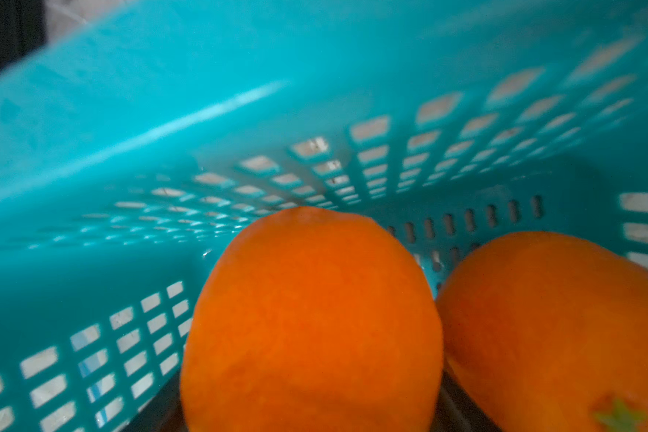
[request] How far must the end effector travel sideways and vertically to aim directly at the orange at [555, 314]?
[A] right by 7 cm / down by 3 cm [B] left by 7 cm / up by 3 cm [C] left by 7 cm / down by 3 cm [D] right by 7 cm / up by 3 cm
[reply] [D]
